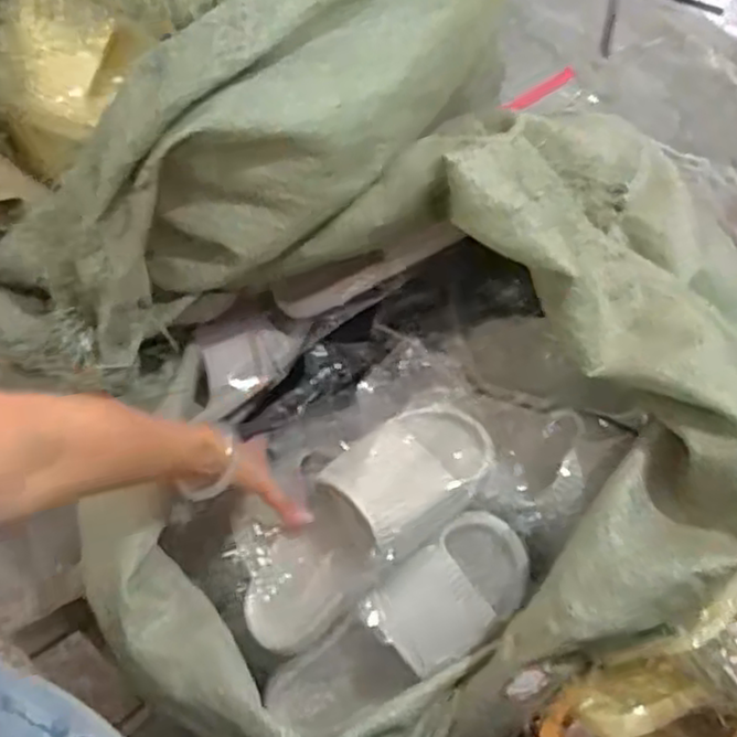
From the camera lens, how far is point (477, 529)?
0.649m

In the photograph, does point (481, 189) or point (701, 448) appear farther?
point (481, 189)

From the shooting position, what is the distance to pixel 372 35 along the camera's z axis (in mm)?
653

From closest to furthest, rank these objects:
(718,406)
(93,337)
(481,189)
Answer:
(718,406)
(481,189)
(93,337)

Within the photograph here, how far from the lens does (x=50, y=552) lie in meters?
1.096

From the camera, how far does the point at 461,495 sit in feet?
2.119

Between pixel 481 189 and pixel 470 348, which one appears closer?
pixel 481 189

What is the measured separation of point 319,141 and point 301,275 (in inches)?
6.90

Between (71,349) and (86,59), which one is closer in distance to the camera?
(86,59)

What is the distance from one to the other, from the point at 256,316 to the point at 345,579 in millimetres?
293

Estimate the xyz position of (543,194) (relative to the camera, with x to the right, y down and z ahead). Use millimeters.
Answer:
(152, -151, 674)

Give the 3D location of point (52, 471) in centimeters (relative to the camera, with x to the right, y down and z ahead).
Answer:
(-17.6, 5.8, 43.2)

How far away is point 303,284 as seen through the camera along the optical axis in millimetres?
789

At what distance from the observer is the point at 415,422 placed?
0.686m

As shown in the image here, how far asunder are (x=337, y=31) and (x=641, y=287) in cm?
33.0

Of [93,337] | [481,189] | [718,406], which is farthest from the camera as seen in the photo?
[93,337]

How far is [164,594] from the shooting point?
2.191 ft

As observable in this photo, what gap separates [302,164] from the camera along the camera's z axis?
0.651 meters

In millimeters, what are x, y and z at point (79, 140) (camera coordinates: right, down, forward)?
(-241, -190, 646)

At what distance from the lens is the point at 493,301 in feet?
2.379

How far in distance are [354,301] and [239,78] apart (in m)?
0.241

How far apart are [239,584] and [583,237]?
1.430ft

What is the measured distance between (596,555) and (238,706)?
11.75 inches
